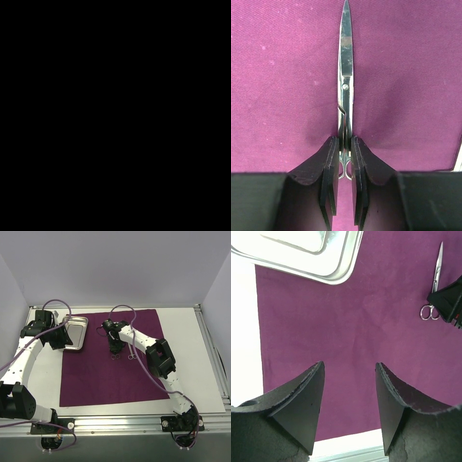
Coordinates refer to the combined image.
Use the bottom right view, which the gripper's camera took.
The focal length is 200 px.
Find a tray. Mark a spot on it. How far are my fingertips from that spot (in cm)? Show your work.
Where the fingertips would meet: at (350, 365), depth: about 14.9 cm
Tray: at (342, 271), depth: about 27.7 cm
Forward = object depth - fingertip depth = 27.7 - 14.9 = 12.8 cm
Right of the fingertips: about -1.6 cm
Down from the fingertips: about -11.7 cm
Total distance = sqrt(forward^2 + right^2 + down^2) = sqrt(12.8^2 + (-1.6)^2 + (-11.7)^2) = 17.4 cm
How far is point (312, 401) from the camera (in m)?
0.110
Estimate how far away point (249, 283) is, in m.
0.254
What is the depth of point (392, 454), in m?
0.087
